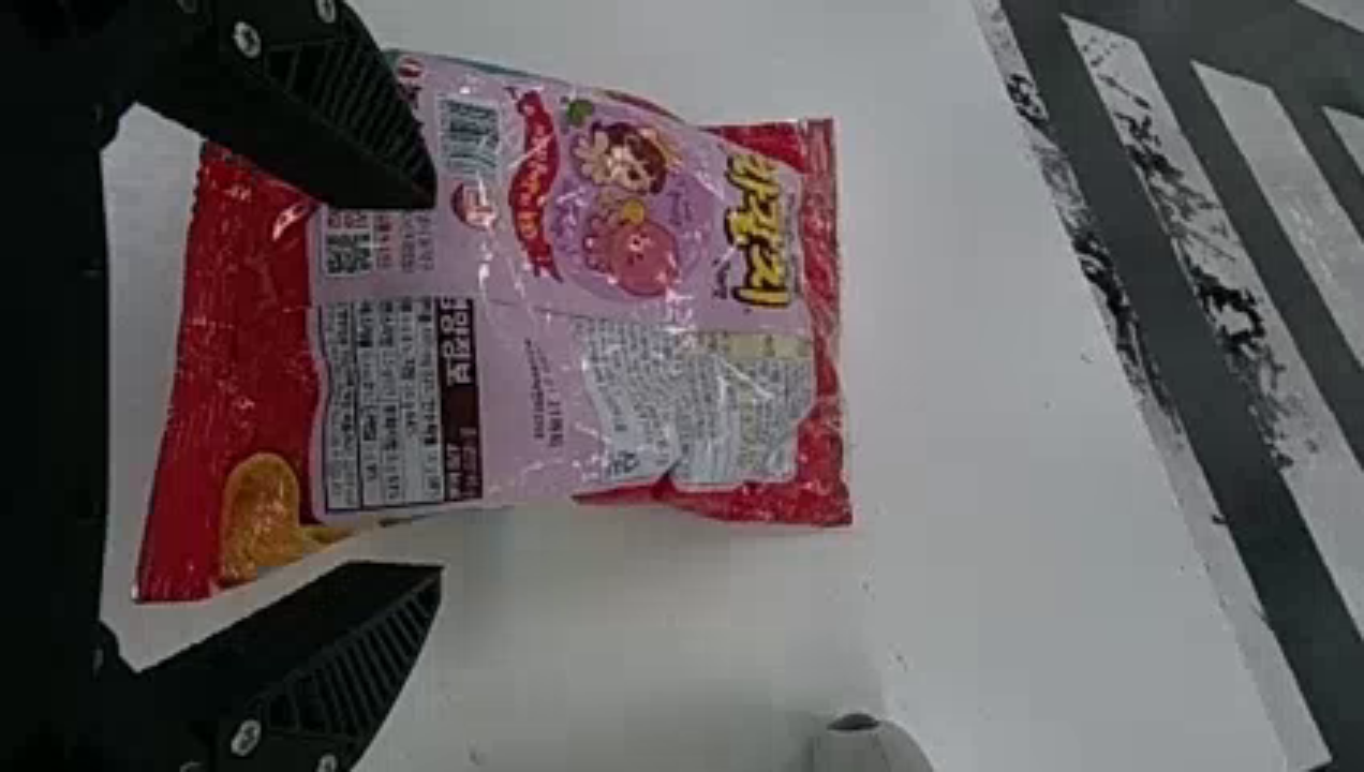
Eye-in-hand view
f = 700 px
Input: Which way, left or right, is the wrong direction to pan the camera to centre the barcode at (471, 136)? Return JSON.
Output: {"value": "right"}
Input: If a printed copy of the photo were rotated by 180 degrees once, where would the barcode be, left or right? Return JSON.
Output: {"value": "right"}
